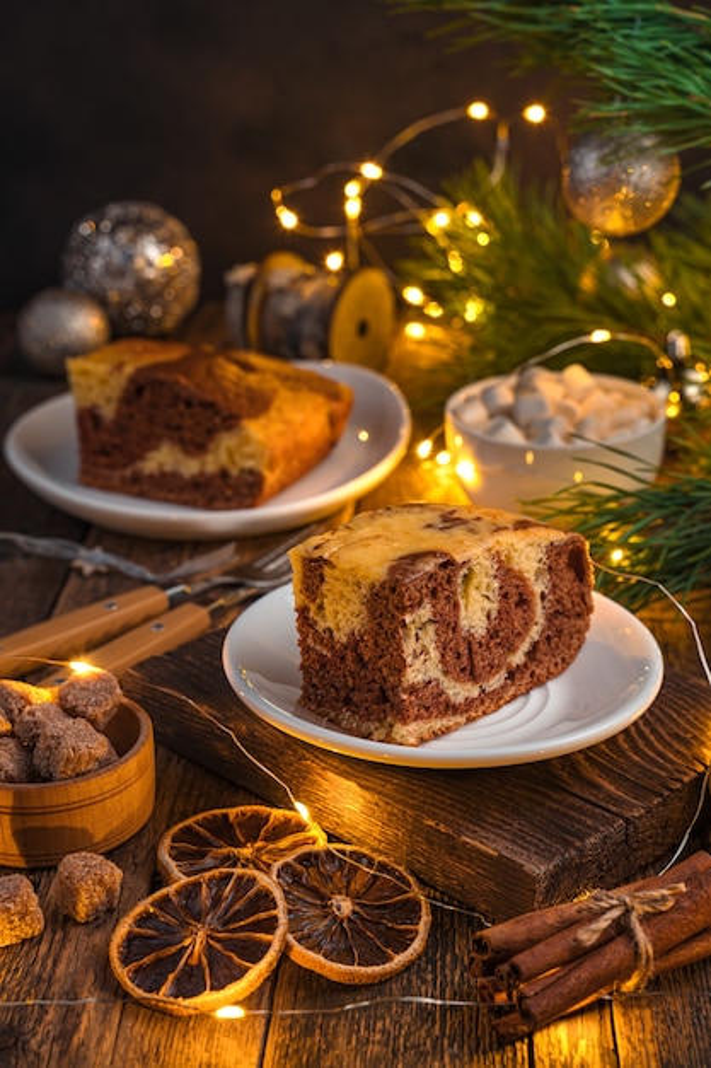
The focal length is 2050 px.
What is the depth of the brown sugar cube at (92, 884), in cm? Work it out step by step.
Edge pixels: (86, 852), (86, 923)
True size ~ 2.6 cm
Size in pixels = 923 - 852 = 71 px
Distance = focal length * true size / size in pixels = 2050 * 2.6 / 71 = 75.1 cm
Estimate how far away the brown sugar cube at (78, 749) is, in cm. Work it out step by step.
Edge pixels: (32, 757), (116, 757)
True size ~ 3.1 cm
Size in pixels = 116 - 32 = 84 px
Distance = focal length * true size / size in pixels = 2050 * 3.1 / 84 = 75.7 cm
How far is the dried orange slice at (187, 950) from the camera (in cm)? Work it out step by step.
Edge pixels: (109, 940), (286, 940)
True size ~ 6.1 cm
Size in pixels = 286 - 109 = 177 px
Distance = focal length * true size / size in pixels = 2050 * 6.1 / 177 = 70.6 cm
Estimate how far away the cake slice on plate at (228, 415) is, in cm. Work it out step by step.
Edge pixels: (67, 379), (350, 413)
True size ~ 15.2 cm
Size in pixels = sqrt((350 - 67)**2 + (413 - 379)**2) = 285 px
Distance = focal length * true size / size in pixels = 2050 * 15.2 / 285 = 109.3 cm
